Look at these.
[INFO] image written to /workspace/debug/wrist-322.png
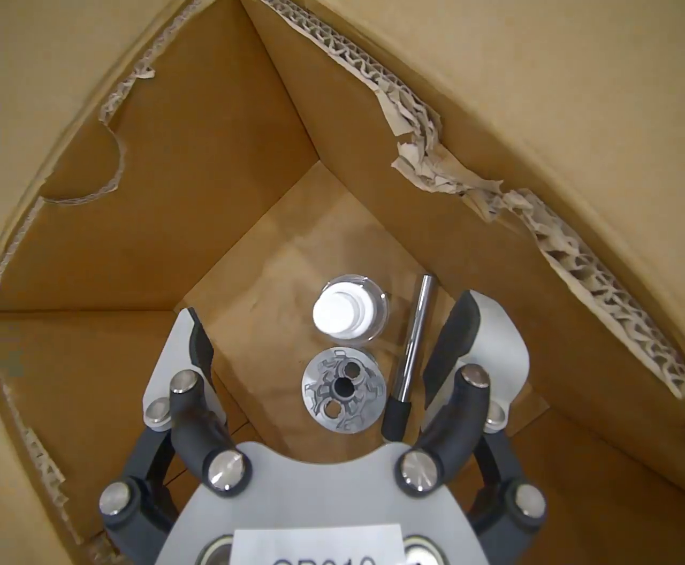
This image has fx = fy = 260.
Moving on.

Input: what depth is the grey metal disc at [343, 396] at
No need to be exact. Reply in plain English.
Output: The depth is 172 mm.
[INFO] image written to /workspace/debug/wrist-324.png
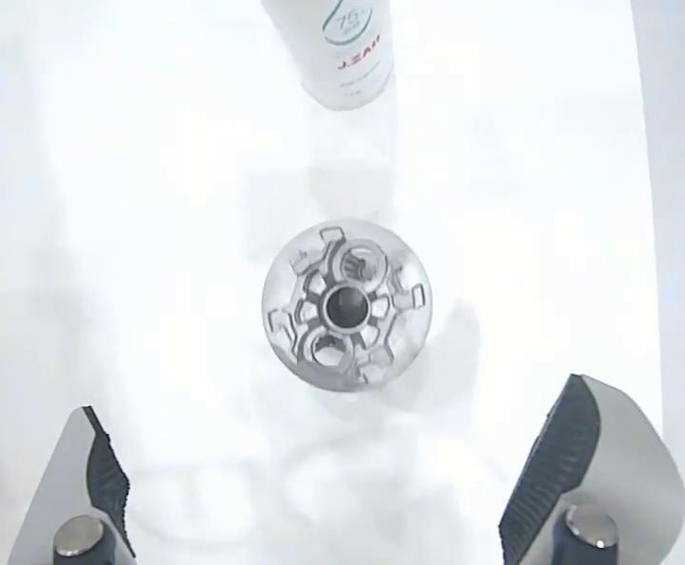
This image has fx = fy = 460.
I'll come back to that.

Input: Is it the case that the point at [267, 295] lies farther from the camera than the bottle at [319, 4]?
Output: yes
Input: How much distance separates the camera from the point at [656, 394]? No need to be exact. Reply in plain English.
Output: I'd say 186 mm.
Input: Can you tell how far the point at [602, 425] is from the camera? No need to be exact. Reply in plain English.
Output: 82 mm or so.
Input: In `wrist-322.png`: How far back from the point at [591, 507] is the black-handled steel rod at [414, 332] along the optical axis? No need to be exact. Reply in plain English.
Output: The black-handled steel rod at [414, 332] is farther by 90 mm.
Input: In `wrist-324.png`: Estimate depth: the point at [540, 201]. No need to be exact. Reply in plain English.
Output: Depth: 194 mm.
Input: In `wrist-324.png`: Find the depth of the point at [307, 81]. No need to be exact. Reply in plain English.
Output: Around 190 mm.
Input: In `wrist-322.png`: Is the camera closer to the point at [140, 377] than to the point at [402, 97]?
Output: no
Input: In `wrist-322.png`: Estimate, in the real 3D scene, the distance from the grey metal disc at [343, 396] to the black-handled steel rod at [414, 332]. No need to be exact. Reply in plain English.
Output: Around 75 mm.
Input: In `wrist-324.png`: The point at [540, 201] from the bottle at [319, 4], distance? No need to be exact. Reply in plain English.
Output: ~115 mm
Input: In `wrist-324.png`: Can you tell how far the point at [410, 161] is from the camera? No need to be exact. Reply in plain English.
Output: I'd estimate 202 mm.
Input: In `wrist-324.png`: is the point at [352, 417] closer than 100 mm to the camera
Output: no
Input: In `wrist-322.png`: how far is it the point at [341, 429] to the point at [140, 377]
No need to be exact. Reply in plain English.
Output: 152 mm or so.
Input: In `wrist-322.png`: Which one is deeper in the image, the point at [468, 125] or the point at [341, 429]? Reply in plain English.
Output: The more distant is the point at [341, 429].
